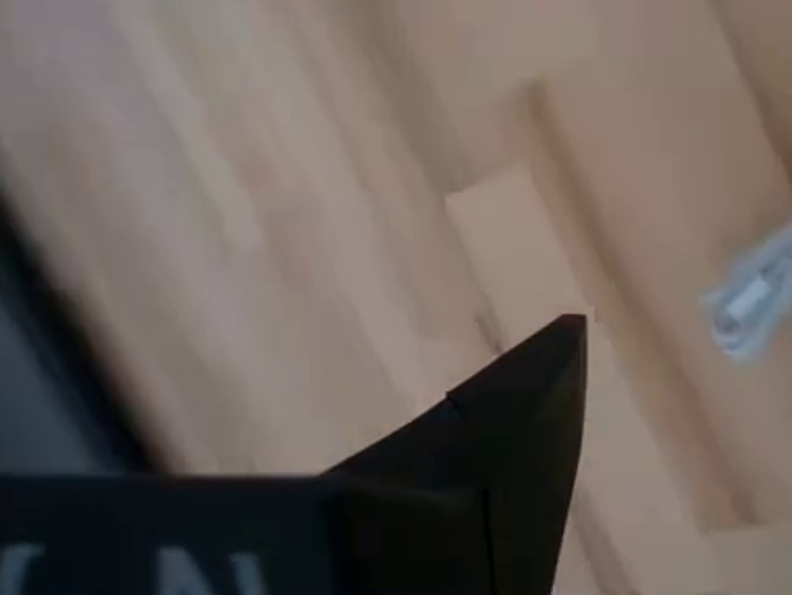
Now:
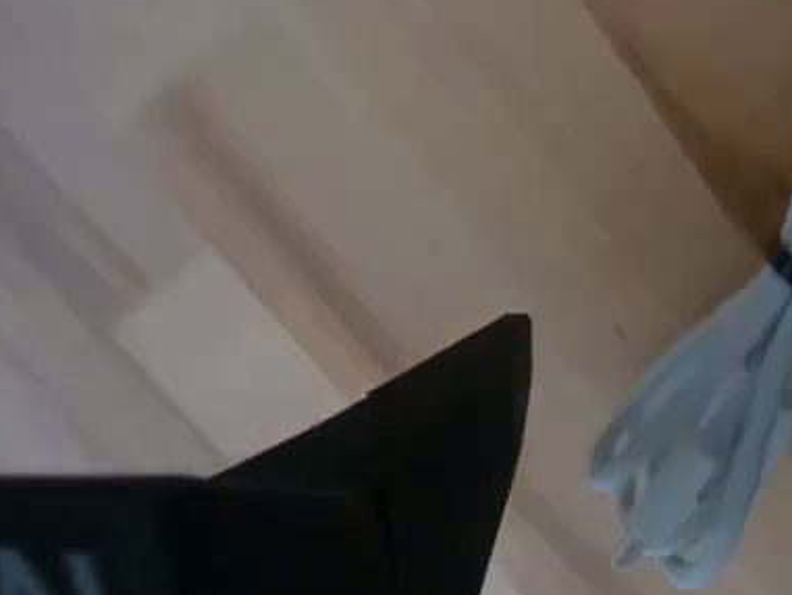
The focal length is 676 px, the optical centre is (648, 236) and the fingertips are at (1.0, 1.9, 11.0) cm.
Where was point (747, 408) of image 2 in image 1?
[785, 270]
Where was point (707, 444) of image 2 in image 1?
[765, 284]
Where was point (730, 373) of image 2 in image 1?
[778, 257]
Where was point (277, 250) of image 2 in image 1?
[557, 168]
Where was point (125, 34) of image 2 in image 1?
[514, 57]
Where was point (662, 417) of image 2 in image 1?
[743, 267]
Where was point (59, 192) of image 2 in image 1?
[447, 124]
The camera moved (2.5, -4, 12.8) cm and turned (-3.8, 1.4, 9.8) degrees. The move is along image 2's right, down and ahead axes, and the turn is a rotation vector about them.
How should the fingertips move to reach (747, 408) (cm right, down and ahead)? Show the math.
Same point in image 1: (785, 270)
Lens distortion: small
Corrected for the turn = (785, 270) rotated by (3.8, -1.4, -9.8) degrees = (768, 203)
Parallax in y = 203 - 408 = -205 px
Pixels from centre = 203 - 236 = -33 px
Depth = (focal length * move down - pixels from centre * move ahead) / parallax = (676 * (-4) - (-33) * 12.8) / (-205) = (-2704 - (-422.4)) / (-205) = -2281.6 / (-205) = 11.1 cm
Right of the camera = (x - centre x) * depth / focal length = (747 - 648) * 11.1 / 676 = 1.6 cm
Down from the camera = (y - centre y) * depth / focal length = (408 - 236) * 11.1 / 676 = 2.8 cm
From the fingertips = (right, down, depth) - fingertips = (1.6, 2.8, 11.1) - (1.0, 1.9, 11.0) = (0.6, 0.9, 0.1) cm
Between the fingers? yes
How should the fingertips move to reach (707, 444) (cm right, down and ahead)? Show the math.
Same point in image 1: (765, 284)
Lens distortion: small
Corrected for the turn = (765, 284) rotated by (3.8, -1.4, -9.8) degrees = (751, 220)
Parallax in y = 220 - 444 = -224 px
Pixels from centre = 220 - 236 = -16 px
Depth = (focal length * move down - pixels from centre * move ahead) / parallax = (676 * (-4) - (-16) * 12.8) / (-224) = (-2704 - (-204.8)) / (-224) = -2499.2 / (-224) = 11.2 cm
Right of the camera = (x - centre x) * depth / focal length = (707 - 648) * 11.2 / 676 = 1.0 cm
Down from the camera = (y - centre y) * depth / focal length = (444 - 236) * 11.2 / 676 = 3.4 cm
From the fingertips = (right, down, depth) - fingertips = (1.0, 3.4, 11.2) - (1.0, 1.9, 11.0) = (0.0, 1.5, 0.2) cm
Between the fingers? maybe
